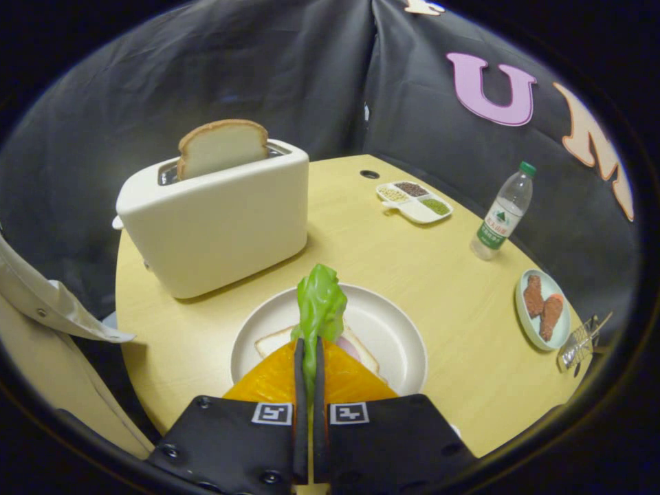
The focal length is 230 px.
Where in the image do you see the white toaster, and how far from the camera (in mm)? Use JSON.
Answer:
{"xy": [212, 220], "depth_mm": 189}

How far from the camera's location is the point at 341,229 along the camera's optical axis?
383mm

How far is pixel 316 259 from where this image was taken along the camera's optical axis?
32.6cm

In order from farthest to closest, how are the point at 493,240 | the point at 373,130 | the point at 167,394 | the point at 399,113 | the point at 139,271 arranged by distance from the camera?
the point at 373,130 → the point at 399,113 → the point at 493,240 → the point at 139,271 → the point at 167,394

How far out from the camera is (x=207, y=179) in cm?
16.5

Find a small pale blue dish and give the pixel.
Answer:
(542,309)

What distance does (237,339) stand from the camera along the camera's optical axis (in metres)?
0.190

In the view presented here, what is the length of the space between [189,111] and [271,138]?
0.304m

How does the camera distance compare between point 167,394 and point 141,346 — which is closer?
point 167,394

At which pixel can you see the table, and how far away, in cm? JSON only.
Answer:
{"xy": [460, 275], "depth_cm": 33.3}

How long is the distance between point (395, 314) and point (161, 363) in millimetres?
288

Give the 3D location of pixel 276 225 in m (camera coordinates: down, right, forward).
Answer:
(-0.029, -0.060, 0.251)

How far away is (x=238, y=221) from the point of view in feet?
0.693

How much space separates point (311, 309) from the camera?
14.1 centimetres

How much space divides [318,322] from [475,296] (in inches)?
11.70

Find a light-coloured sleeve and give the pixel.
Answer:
(34,295)

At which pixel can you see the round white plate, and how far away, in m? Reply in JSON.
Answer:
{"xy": [398, 330], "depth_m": 0.233}

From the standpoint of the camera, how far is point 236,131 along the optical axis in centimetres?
16.5

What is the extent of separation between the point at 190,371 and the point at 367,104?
94.8cm

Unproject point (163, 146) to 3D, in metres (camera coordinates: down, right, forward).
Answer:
(-0.355, -0.480, 0.463)

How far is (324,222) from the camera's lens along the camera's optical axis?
0.392 metres

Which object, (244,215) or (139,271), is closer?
(244,215)

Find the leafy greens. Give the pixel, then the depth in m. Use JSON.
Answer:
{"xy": [319, 306], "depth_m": 0.143}
